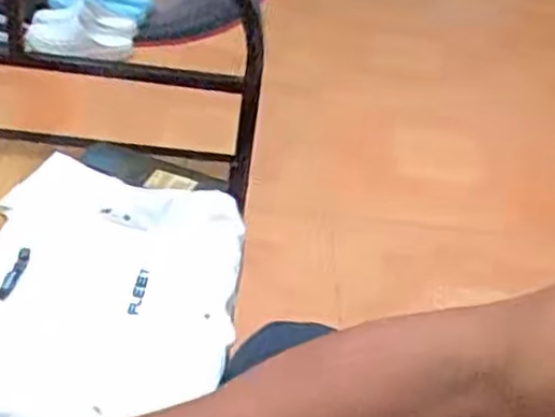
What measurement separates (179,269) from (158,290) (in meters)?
0.034

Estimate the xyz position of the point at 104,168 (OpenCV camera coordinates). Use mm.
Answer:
(-182, -42, 787)

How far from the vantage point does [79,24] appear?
5.933 feet

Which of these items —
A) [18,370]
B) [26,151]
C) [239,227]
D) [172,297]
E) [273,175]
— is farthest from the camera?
[273,175]

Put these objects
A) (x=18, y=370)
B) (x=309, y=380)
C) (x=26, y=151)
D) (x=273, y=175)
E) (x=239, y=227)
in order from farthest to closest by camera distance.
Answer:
1. (x=273, y=175)
2. (x=26, y=151)
3. (x=239, y=227)
4. (x=18, y=370)
5. (x=309, y=380)

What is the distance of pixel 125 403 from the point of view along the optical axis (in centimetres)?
56.3

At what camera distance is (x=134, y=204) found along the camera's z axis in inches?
28.35

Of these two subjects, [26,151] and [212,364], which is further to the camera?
[26,151]

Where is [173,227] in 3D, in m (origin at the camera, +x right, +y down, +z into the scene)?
(-0.098, 0.017, 0.705)

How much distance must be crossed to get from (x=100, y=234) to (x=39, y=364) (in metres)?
0.160

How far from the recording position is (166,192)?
0.726 m

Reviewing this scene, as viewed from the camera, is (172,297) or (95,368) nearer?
(95,368)

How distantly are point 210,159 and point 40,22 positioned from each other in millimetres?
1134

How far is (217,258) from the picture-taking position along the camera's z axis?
27.17 inches

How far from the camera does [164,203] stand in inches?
28.31

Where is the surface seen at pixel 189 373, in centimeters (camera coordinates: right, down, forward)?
(-6.9, 12.8, 59.4)

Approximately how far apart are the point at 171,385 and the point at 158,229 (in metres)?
0.169

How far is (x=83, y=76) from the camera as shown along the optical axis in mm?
829

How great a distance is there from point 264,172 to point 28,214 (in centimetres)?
79.9

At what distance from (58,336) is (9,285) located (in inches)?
3.00

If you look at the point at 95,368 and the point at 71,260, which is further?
the point at 71,260

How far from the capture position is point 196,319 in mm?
636

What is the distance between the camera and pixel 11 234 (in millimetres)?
682
